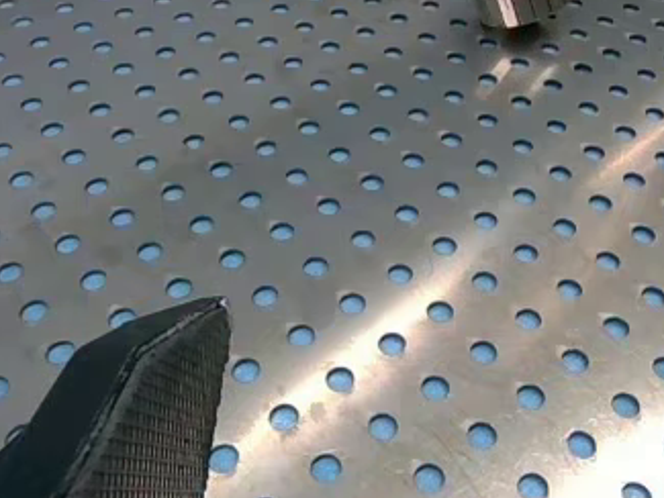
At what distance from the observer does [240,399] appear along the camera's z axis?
0.188m

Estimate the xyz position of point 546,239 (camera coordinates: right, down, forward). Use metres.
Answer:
(0.059, -0.002, 0.218)

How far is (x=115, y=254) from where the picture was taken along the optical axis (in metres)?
0.218

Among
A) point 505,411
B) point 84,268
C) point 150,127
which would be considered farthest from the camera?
point 150,127

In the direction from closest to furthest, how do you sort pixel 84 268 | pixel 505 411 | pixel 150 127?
pixel 505 411 < pixel 84 268 < pixel 150 127

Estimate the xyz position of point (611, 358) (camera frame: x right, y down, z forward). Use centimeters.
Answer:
(6.8, 2.7, 19.2)

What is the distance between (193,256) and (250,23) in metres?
0.109

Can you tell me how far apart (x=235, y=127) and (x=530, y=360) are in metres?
0.116

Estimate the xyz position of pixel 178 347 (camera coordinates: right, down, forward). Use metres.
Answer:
(-0.016, 0.011, 0.090)

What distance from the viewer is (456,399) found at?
18.6 cm

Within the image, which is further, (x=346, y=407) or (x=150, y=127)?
(x=150, y=127)

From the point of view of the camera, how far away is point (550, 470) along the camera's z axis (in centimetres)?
17.4

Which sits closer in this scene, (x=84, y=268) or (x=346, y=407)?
(x=346, y=407)

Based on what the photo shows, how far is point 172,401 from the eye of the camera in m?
0.087

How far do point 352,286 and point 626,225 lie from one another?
80mm

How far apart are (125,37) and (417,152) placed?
4.39 inches

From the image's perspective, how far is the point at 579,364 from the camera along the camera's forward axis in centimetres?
19.3

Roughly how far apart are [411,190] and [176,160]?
69mm

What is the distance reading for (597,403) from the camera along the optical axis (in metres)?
0.184

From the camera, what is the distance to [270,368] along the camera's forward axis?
0.193 meters

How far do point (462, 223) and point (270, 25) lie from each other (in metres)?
0.111

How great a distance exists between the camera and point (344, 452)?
0.585ft
